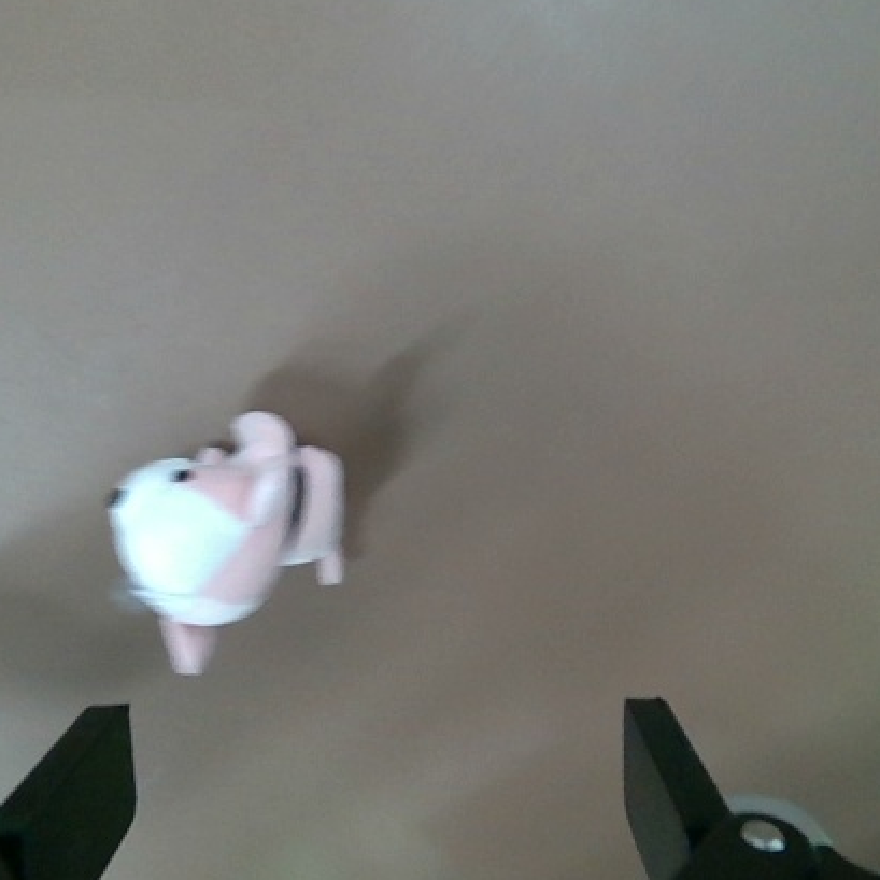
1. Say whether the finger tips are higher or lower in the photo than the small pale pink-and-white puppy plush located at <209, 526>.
lower
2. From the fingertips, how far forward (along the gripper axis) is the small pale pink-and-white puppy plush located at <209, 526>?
around 34.3 centimeters
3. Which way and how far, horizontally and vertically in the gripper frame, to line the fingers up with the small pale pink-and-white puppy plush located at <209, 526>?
left 12.3 centimeters / down 5.1 centimeters
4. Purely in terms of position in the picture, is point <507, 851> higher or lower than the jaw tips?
lower
